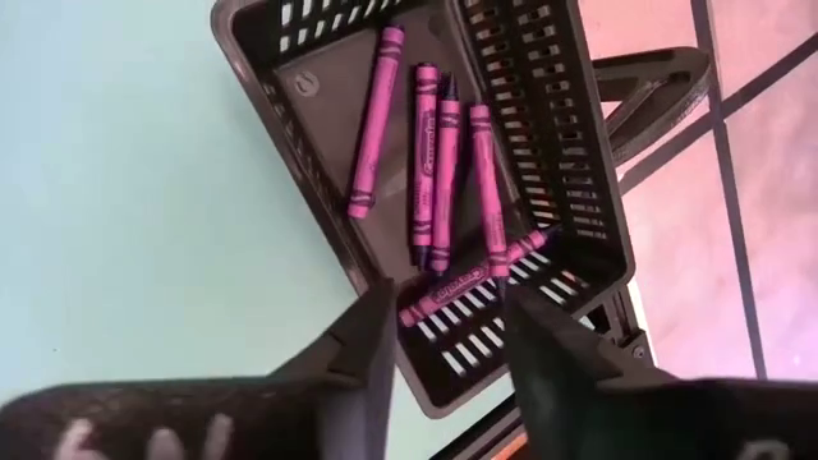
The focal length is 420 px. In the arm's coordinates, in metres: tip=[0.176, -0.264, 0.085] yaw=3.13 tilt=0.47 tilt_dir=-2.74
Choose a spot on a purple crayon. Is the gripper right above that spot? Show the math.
Purple crayon: at (362, 198)
Going straight down, the gripper lands at: (359, 243)
Error right in the picture ≈ -0.001 m
Error up in the picture ≈ 0.020 m
Picture right, in the arm's axes = (cos(yaw), sin(yaw)) = (cos(3.13), sin(3.13)) = (-1.000, 0.012)
Picture up, in the arm's axes = (-sin(yaw), cos(yaw)) = (-0.012, -1.000)
Move = error right × picture right + error up × picture up = -0.001 × (-1.000, 0.012) + 0.020 × (-0.012, -1.000) = (0.001, -0.020) m
Target = tip + move = (0.176, -0.264) + (0.001, -0.020) = (0.177, -0.284) m
Distance to move = √(0.001² + (-0.020)²) = 0.02002 m
Lined up (within 0.02 m)? 0.02002 ≥ 0.02, so no
